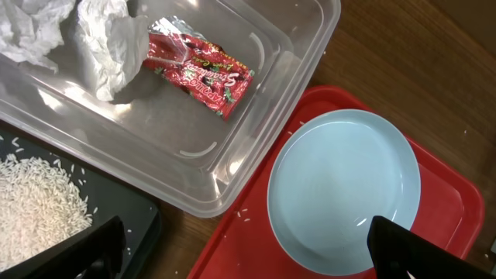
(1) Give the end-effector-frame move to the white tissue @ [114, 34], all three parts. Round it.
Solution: Left 11 centimetres, up 6 centimetres, forward 16 centimetres
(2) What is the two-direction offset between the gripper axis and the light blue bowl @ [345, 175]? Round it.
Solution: Right 11 centimetres, down 10 centimetres
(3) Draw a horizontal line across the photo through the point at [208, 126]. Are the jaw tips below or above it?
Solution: Below
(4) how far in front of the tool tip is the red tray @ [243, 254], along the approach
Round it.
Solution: About 12 centimetres
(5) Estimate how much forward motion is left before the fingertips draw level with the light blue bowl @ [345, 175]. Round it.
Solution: About 18 centimetres
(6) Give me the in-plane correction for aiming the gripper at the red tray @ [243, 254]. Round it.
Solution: Left 0 centimetres, down 17 centimetres
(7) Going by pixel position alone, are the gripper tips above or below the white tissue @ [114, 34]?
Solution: Below
